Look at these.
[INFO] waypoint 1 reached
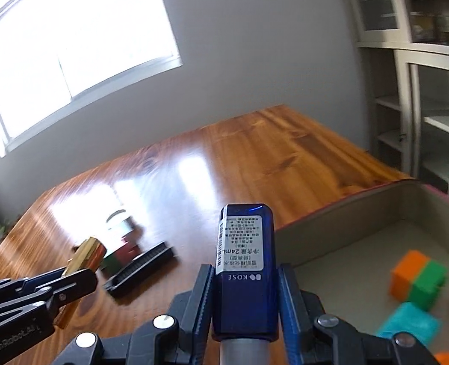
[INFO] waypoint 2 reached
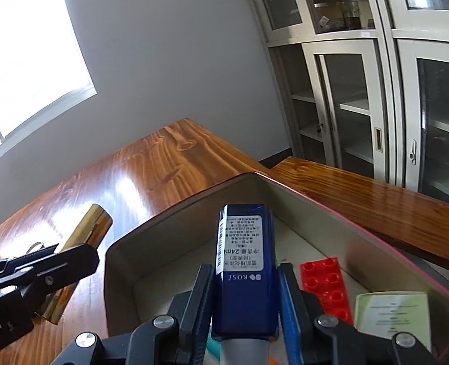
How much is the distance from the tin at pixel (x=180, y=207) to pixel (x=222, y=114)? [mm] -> 1275 mm.
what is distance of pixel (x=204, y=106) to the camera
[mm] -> 1418 mm.
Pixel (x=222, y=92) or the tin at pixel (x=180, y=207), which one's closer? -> The tin at pixel (x=180, y=207).
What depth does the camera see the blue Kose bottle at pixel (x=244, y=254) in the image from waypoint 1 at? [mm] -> 114 mm.
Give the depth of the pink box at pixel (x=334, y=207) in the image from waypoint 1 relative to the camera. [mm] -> 225 mm.
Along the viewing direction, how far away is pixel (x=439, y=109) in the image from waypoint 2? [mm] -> 646 mm.
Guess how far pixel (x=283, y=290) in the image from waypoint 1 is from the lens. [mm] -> 95 mm.
